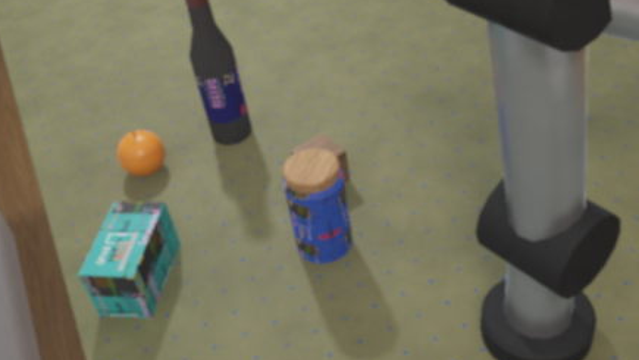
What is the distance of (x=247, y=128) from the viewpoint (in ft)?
3.726

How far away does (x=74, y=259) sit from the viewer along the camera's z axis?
1.001 meters

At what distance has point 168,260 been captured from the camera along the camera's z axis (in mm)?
956

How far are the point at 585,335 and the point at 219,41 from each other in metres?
0.587

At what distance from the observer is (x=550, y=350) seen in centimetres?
76.6

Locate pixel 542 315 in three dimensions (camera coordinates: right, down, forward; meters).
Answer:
(0.218, 0.132, 0.754)

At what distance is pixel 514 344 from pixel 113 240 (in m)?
0.467

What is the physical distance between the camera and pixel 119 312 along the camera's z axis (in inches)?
35.84

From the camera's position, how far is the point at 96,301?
0.904 m

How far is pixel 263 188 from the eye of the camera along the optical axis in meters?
1.055

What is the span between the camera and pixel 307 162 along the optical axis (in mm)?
878

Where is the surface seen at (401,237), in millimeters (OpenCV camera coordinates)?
(101, 71, 955)

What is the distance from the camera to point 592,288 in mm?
860

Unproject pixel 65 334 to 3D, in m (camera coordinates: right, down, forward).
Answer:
(-0.623, 0.378, 1.879)
